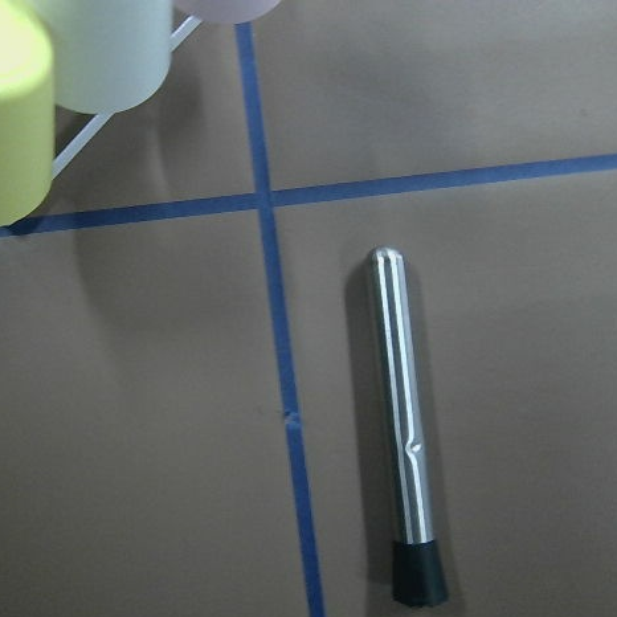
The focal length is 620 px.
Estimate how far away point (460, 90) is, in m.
0.38
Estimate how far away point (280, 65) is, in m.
0.37
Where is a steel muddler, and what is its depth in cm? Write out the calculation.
Location: (403, 438)
Opposite edges: (375, 249), (422, 607)
Apparent size = √((422 − 375)² + (607 − 249)²) = 361 px
True size ≈ 20.9 cm
Distance = focal length × true size / apparent size = 620 × 20.9 / 361 = 35.9 cm
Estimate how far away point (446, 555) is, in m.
0.38
